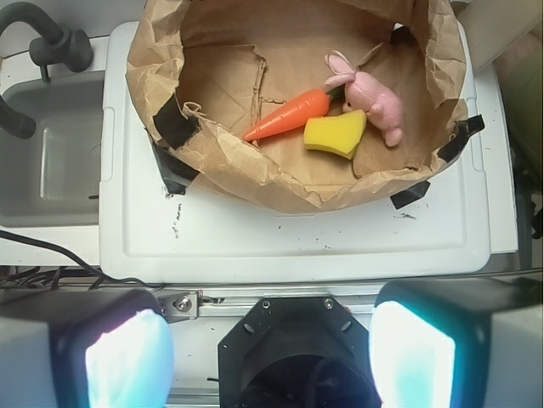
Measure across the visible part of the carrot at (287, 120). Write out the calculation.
Physical size ≈ 2.4 cm
Endpoints: (281, 107), (292, 129)
Size in pixels = √((292 − 281)² + (129 − 107)²) = 25 px
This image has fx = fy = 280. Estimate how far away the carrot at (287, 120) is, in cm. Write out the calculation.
Depth = focal length × physical size ÷ size in pixels = 280 × 2.4 ÷ 25 = 26.9 cm
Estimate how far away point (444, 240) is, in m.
0.284
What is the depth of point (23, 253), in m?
0.302
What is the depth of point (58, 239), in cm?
30.4
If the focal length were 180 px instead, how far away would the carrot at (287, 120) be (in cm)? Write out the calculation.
Depth = focal length × physical size ÷ size in pixels = 180 × 2.4 ÷ 25 = 17.3 cm
